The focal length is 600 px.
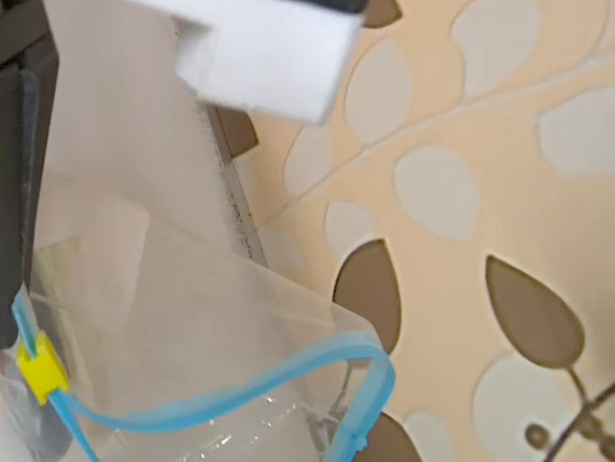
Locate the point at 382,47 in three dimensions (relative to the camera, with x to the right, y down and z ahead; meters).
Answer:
(0.062, -0.159, 0.591)

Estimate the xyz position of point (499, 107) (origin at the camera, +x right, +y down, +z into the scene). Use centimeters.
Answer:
(13.9, -9.3, 53.8)

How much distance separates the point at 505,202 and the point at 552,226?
0.035 m

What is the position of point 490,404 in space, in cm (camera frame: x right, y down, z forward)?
(13.0, 12.5, 55.8)

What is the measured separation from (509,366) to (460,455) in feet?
0.277

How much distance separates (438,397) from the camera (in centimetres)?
58.2

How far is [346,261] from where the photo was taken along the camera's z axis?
2.051 ft

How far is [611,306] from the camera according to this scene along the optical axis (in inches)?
19.93

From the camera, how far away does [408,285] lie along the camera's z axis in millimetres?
592

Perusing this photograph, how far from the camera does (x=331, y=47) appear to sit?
0.361ft

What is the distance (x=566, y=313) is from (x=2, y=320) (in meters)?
0.449

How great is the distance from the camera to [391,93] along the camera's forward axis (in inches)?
23.23

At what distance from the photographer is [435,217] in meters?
0.573

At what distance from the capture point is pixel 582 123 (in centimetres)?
50.7

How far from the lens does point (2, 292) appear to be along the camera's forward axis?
0.147 meters
